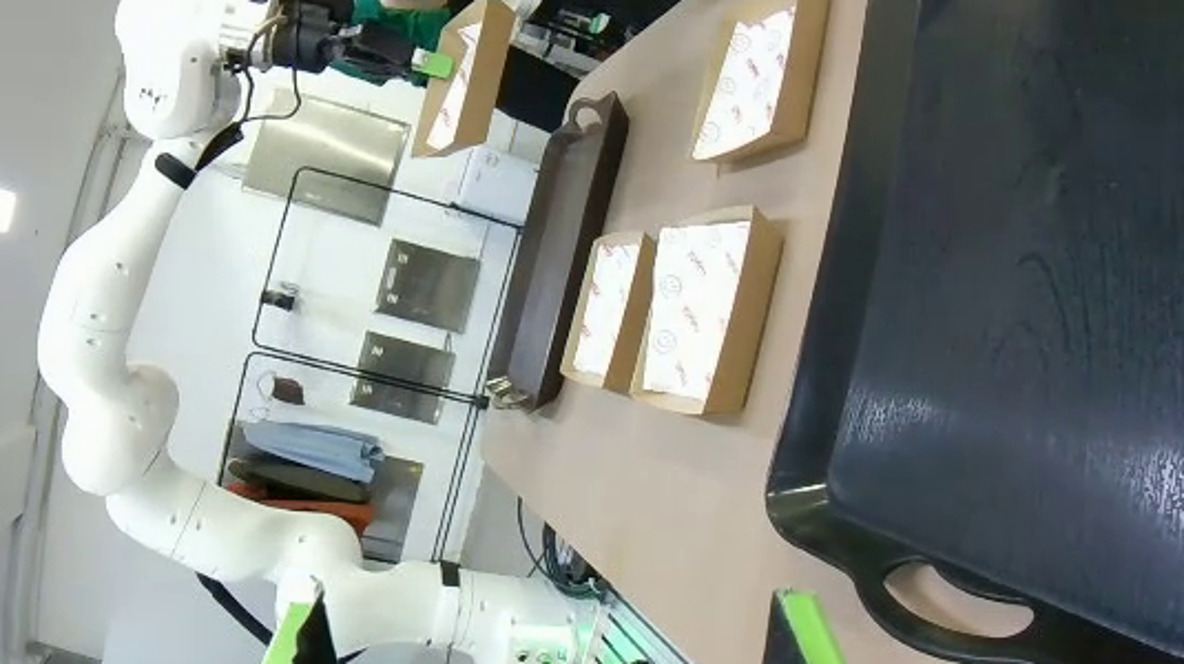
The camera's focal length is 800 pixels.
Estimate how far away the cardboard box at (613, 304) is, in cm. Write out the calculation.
Actual size ≈ 14.5 cm
Opposite edges: (593, 386), (631, 234)
Size in pixels = √((631 - 593)² + (386 - 234)²) = 157 px
Distance from the camera = focal length · actual size / size in pixels = 800 · 14.5 / 157 = 73.9 cm
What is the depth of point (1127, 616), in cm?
21.7
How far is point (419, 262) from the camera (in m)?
4.17
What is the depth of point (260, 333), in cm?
395.3
